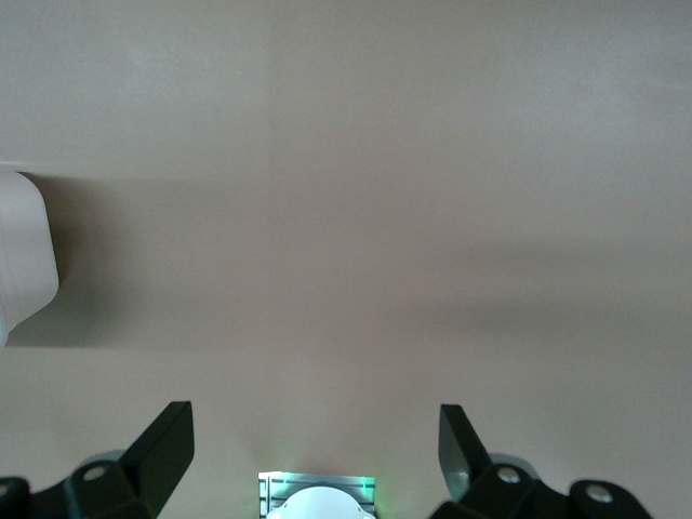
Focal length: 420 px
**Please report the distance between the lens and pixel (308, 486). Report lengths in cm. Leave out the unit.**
71

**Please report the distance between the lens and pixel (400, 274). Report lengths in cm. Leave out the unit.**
60

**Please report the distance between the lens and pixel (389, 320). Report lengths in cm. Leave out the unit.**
62

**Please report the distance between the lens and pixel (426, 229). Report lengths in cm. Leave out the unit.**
58

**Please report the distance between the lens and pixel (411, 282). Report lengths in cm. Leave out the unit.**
60

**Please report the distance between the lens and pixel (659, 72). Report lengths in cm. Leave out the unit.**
52

